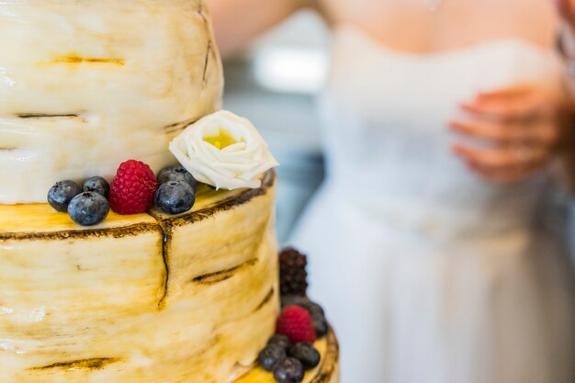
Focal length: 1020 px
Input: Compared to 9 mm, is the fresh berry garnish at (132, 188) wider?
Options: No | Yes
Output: Yes
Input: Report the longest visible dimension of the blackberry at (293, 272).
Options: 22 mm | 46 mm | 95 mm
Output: 22 mm
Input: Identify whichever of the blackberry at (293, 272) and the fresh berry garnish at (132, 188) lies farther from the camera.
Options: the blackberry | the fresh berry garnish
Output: the blackberry
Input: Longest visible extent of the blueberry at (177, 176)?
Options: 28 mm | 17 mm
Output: 17 mm
